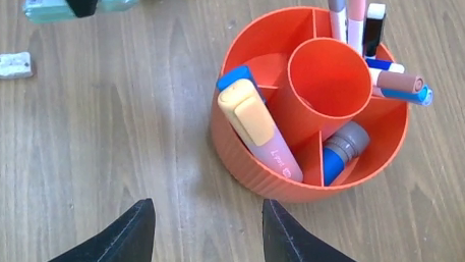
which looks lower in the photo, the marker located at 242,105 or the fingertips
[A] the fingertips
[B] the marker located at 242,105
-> [A] the fingertips
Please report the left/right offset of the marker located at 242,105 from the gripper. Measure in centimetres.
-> right: 1.8 centimetres
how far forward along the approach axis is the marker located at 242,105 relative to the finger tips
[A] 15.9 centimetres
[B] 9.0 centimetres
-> [B] 9.0 centimetres
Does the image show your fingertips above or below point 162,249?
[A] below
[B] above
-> [B] above
